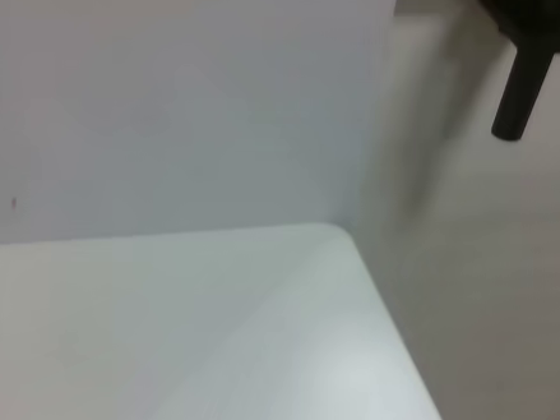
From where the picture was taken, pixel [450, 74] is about 838 mm away.
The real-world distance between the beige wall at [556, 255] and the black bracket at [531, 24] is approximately 417 mm.
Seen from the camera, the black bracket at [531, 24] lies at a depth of 751 mm.
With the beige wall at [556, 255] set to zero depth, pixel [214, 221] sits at -326 mm.
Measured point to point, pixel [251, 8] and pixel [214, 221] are 212 mm apart.
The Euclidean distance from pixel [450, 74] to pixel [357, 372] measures 380 mm.
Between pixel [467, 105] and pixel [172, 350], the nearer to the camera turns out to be pixel [172, 350].
